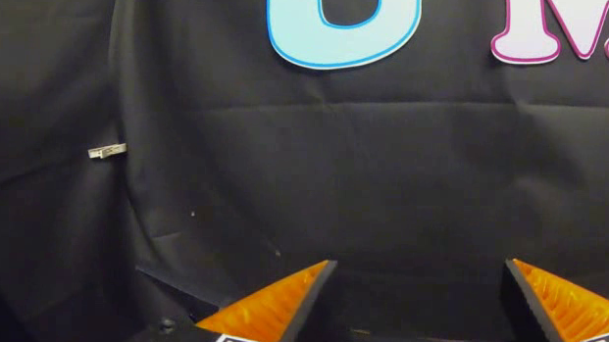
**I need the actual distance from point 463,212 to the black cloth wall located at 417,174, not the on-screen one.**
10.6 centimeters.

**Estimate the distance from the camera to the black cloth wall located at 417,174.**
48.9 centimeters.

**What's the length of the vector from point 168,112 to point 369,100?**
46.8 centimeters.

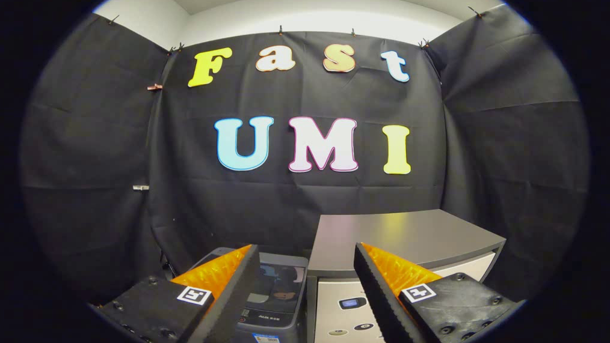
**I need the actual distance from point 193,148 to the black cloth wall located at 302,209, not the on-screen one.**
69.9 centimeters.

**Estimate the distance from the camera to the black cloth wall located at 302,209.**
96.0 centimeters.

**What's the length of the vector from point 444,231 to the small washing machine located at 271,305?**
43.7 centimeters.

